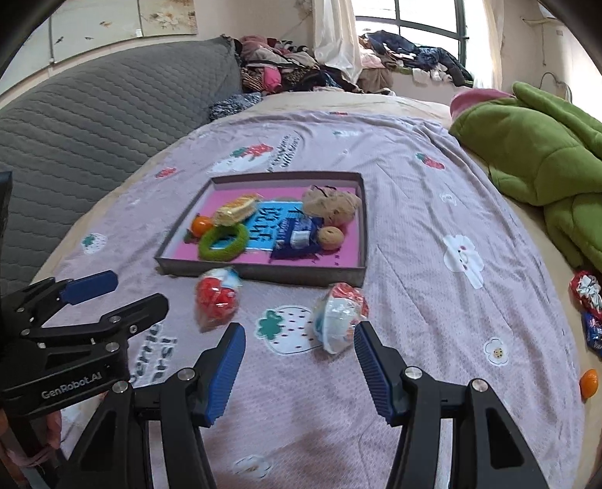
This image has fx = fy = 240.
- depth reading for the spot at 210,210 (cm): 42.3
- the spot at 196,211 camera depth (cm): 41.5
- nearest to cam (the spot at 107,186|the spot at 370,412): spot at 370,412
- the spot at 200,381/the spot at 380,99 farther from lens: spot at 380,99
